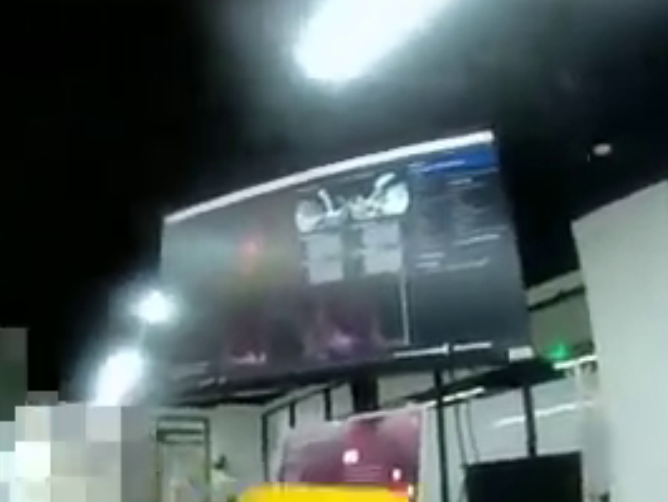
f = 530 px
The picture puts pixel (x=606, y=303) at a depth of nine feet.
The distance between the camera and pixel (x=644, y=165) comes out to nine feet.
The depth of pixel (x=462, y=450) minus the depth of pixel (x=303, y=182) comes out to eleven feet.
